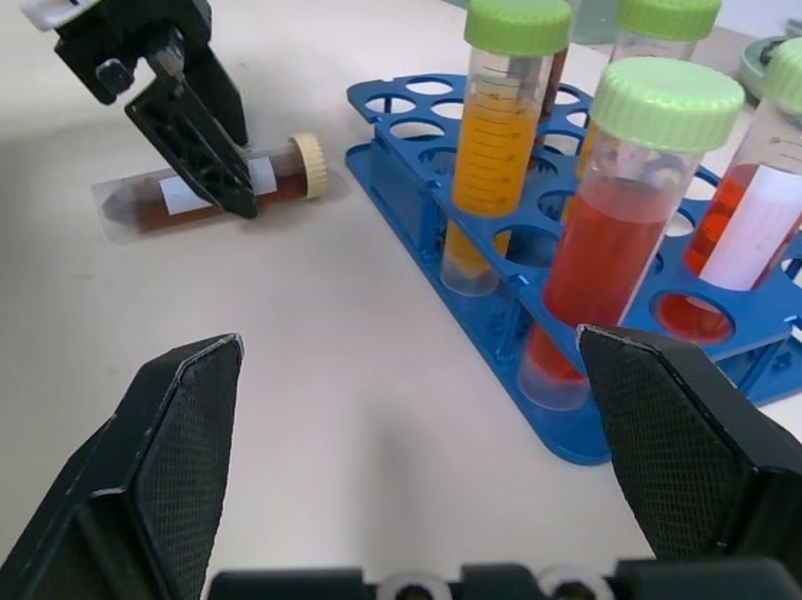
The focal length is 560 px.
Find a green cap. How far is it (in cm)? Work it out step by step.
Position in the image: (659, 103)
Edge pixels: (601, 84), (732, 124)
Size in the image = sqrt((732 - 601)^2 + (124 - 84)^2) = 137 px
Actual size: about 3.2 cm
Distance from the camera = focal length * actual size / size in the image = 560 * 3.2 / 137 = 13.1 cm
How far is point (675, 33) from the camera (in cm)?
19.8
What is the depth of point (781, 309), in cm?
19.3
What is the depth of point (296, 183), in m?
0.296
